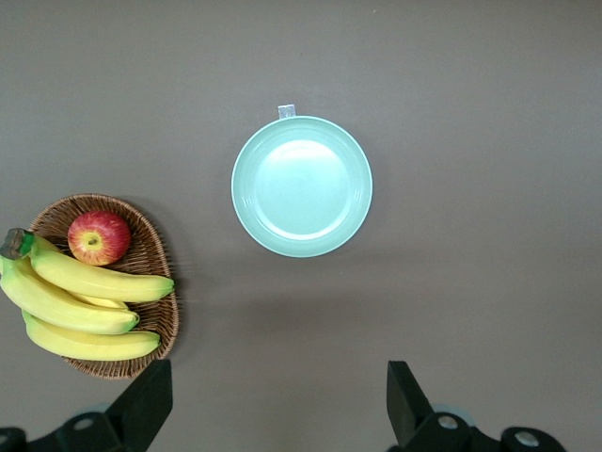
Operator: how far is it the brown woven basket seen at <154, 254> to the surface at <71, 425>
Give it in millimetres. Format: JSON
Robot: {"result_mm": 452}
Operator: What's the distance from my viewpoint to the brown woven basket seen at <154, 254>? Give it in millimetres. Format: JSON
Robot: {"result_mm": 527}
Operator: How far is the surface at <499, 53> away from the surface at <194, 395>? Give it in millimetres. Format: JSON
Robot: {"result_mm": 685}
Operator: For this image, determine the depth of the surface at <71, 425>. Give it in millimetres. Format: JSON
Robot: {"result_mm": 102}
Operator: what is distance of the surface at <499, 53> to the camera
Give it in millimetres. Format: JSON
Robot: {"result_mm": 508}
